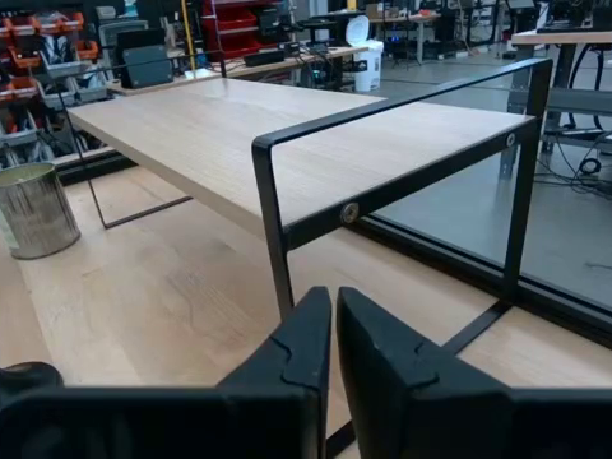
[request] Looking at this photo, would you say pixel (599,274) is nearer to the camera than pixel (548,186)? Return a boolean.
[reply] true
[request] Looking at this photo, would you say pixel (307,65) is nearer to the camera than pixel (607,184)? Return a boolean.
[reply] false
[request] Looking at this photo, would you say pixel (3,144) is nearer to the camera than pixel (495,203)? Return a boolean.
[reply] true
